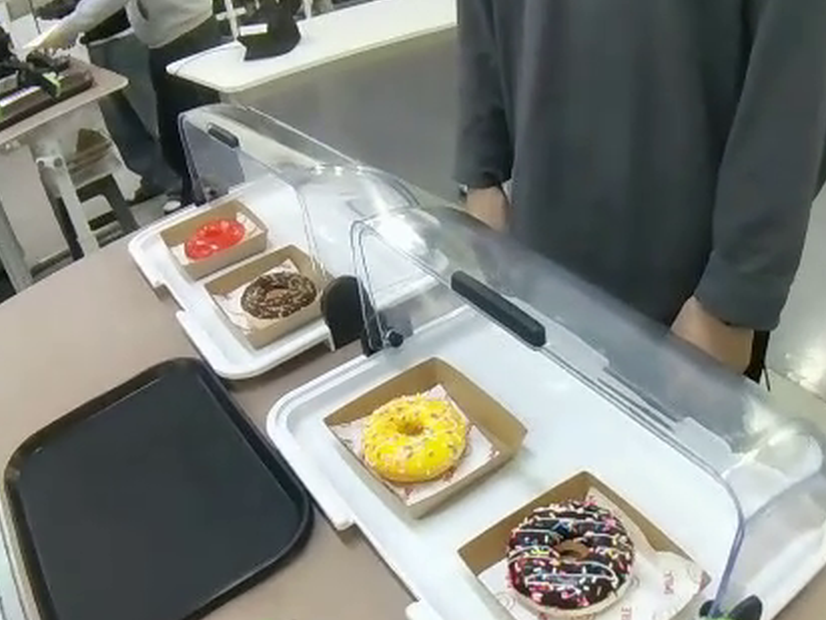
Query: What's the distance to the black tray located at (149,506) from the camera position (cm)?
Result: approximately 63.6 centimetres
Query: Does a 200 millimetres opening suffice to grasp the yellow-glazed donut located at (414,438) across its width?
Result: yes
